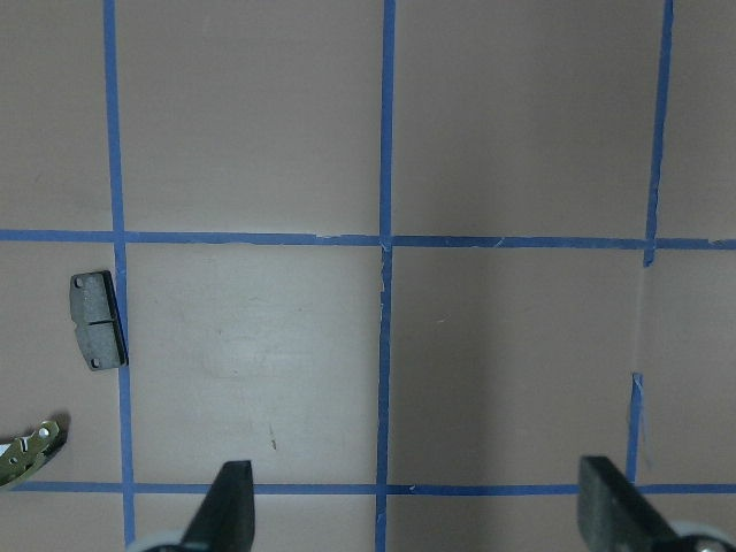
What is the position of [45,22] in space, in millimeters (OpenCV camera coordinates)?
(-279, -219, 454)

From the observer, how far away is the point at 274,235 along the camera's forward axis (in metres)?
0.48

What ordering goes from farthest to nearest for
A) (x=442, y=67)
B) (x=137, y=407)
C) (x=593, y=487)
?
1. (x=137, y=407)
2. (x=442, y=67)
3. (x=593, y=487)

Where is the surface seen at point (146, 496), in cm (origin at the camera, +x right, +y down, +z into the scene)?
(-21.4, 20.8, 50.9)

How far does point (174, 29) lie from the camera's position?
1.500ft

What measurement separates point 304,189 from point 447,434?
0.27 m

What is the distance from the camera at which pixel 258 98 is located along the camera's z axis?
1.529 ft

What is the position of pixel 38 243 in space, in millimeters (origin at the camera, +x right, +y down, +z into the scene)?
(-298, -31, 477)

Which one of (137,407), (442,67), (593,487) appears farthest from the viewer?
(137,407)

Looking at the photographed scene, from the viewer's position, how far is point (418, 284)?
1.604 feet

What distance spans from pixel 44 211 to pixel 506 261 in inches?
16.44

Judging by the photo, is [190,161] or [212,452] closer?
[190,161]

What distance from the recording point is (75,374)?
492mm

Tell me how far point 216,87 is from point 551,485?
18.99 inches

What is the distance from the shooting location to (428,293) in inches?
19.30

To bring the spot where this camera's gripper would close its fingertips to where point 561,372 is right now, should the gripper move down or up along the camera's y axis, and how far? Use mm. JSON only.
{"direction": "down", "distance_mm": 31}

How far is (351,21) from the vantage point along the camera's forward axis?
0.46 metres

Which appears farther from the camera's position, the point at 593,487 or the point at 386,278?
the point at 386,278

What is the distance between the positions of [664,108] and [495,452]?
351mm

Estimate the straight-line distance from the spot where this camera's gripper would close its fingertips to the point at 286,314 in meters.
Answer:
0.34

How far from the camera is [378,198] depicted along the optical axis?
0.48 metres

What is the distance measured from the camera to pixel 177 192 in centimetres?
47.5

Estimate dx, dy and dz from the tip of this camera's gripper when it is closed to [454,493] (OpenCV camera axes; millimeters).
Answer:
(68, 151, 355)

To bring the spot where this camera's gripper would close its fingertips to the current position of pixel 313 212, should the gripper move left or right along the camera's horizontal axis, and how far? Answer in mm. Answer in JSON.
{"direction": "left", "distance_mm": 64}

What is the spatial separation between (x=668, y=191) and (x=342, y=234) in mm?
299

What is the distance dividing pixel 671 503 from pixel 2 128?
0.71 meters
